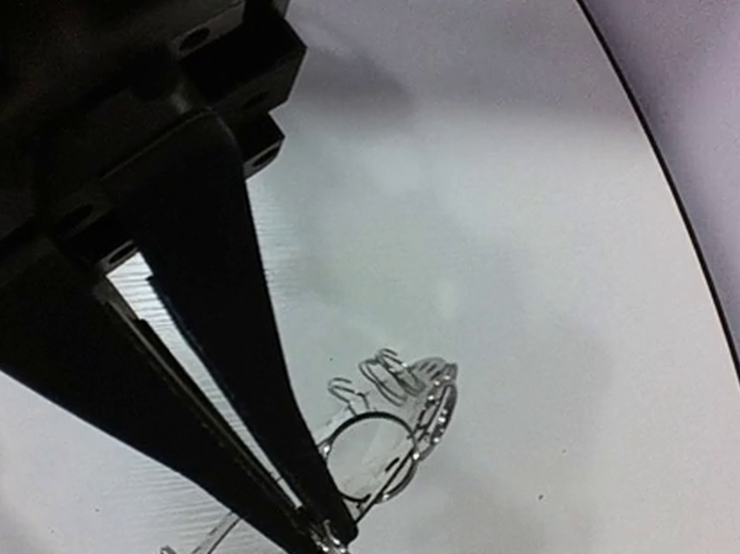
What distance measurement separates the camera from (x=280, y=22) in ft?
0.336

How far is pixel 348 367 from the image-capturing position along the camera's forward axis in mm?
408

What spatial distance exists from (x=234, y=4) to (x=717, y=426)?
0.583m

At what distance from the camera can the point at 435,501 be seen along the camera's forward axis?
390mm

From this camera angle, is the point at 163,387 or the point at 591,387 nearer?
the point at 163,387

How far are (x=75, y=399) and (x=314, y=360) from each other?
0.324 m

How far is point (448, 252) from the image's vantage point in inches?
18.74

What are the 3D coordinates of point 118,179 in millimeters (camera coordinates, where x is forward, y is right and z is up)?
(78, -34, 14)

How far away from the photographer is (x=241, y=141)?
13.0 cm

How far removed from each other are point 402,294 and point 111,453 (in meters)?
0.230

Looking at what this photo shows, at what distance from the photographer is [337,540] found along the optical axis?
0.356ft

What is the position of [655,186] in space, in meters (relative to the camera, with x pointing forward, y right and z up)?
(0.616, 0.312, 0.102)

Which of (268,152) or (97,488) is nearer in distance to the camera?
(268,152)

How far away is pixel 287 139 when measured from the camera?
46.7 cm

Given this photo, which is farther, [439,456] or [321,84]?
[321,84]

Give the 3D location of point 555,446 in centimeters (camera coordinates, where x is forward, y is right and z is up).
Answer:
(43.9, 14.2, -12.8)

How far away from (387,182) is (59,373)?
420 millimetres

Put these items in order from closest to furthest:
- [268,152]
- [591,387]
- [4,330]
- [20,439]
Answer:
[4,330], [268,152], [20,439], [591,387]

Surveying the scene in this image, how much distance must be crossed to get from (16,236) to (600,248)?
0.537 metres

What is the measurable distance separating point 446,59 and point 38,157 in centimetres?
55.0

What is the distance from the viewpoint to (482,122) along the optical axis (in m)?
0.552

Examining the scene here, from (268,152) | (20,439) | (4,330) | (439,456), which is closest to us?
(4,330)

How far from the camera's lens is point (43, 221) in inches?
2.97
